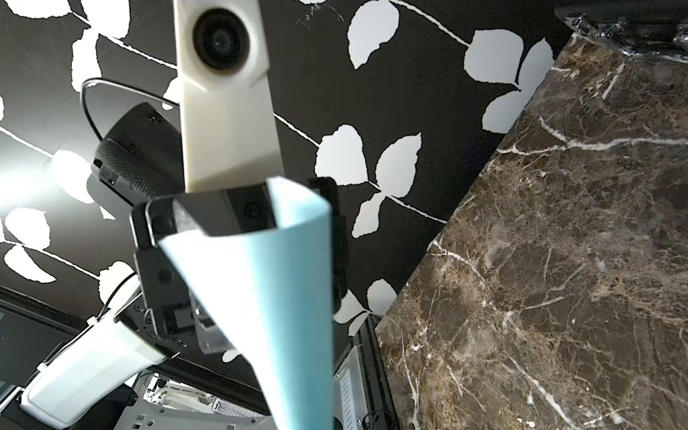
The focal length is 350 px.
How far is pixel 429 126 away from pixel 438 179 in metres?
0.087

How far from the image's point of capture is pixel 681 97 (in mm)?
339

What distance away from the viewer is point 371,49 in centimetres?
55.9

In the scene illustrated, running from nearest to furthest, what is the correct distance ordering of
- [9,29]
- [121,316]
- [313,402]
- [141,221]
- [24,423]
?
[313,402] → [141,221] → [121,316] → [24,423] → [9,29]

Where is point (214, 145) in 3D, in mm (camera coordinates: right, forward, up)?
(-54, 142, 26)

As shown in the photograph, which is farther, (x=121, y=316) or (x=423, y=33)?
(x=423, y=33)

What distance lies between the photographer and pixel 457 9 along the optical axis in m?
0.553

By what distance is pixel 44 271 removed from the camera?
614 millimetres

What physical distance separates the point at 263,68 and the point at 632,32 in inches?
15.63

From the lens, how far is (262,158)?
0.150m

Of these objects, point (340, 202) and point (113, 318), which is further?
point (340, 202)

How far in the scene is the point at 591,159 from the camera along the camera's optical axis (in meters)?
0.391

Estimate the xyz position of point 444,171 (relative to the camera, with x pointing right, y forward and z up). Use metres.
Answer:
(0.170, 0.628, 0.066)

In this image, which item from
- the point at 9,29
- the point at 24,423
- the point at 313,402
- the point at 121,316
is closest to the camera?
the point at 313,402

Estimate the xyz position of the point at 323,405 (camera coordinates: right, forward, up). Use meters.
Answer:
(-0.004, 0.058, -0.031)

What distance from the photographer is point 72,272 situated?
622 mm

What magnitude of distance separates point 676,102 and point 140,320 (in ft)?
1.600

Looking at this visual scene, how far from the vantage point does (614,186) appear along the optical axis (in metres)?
0.351

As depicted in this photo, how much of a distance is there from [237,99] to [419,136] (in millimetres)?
500

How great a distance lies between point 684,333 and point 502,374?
0.149m

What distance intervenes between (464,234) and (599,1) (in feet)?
0.917

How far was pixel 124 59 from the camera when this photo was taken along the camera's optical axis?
527 millimetres

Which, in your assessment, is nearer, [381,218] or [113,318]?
[113,318]
